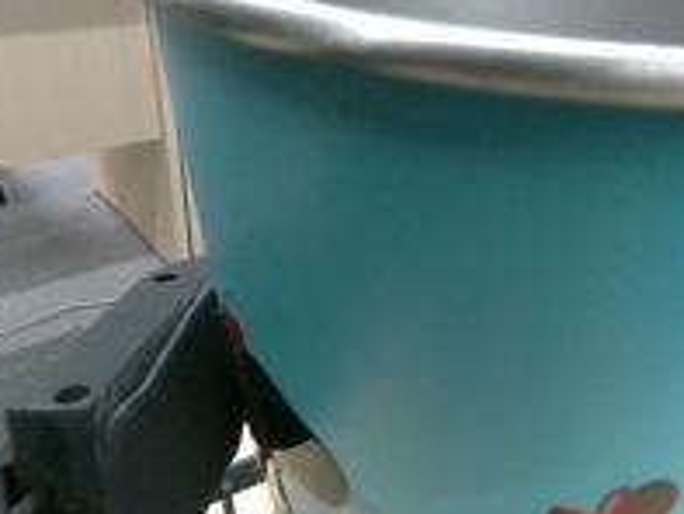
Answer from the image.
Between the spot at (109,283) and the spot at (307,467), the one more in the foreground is the spot at (307,467).
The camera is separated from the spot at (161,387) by 7.9 centimeters.
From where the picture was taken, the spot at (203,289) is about 9.1 centimeters away.
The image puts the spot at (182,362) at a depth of 8.3 centimeters.
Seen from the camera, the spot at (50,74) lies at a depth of 147.1 centimeters.
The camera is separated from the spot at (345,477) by 7.0 centimeters.
